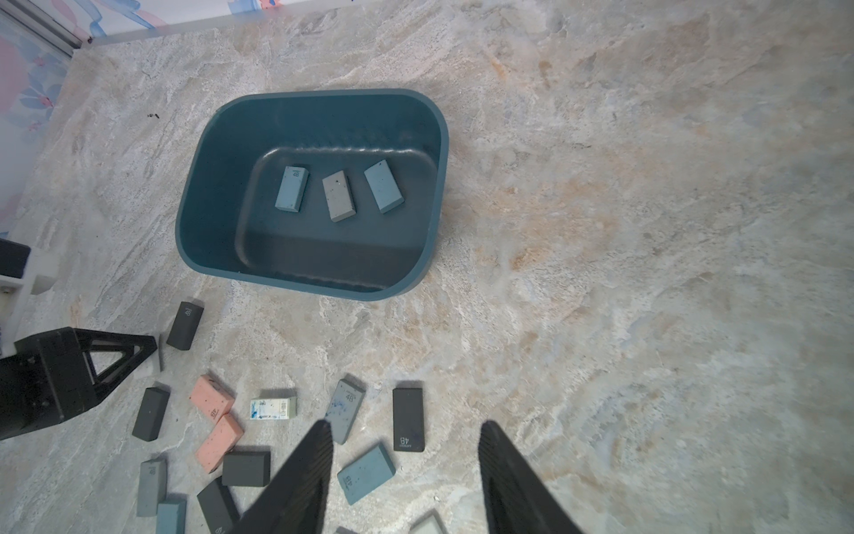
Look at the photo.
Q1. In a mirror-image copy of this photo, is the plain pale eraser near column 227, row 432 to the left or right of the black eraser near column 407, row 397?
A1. Right

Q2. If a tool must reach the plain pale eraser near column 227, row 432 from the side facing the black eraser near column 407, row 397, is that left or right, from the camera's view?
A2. Right

